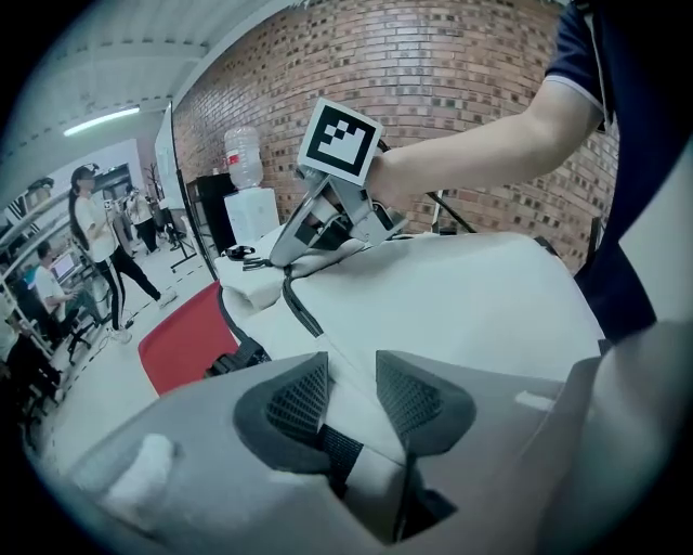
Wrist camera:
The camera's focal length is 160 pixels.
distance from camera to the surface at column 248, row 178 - 96.3 centimeters
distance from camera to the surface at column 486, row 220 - 75.2 centimeters
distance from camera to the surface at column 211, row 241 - 140.6 centimeters
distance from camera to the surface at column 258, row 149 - 91.4 centimeters
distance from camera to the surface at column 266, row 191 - 105.4 centimeters
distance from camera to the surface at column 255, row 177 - 99.1 centimeters
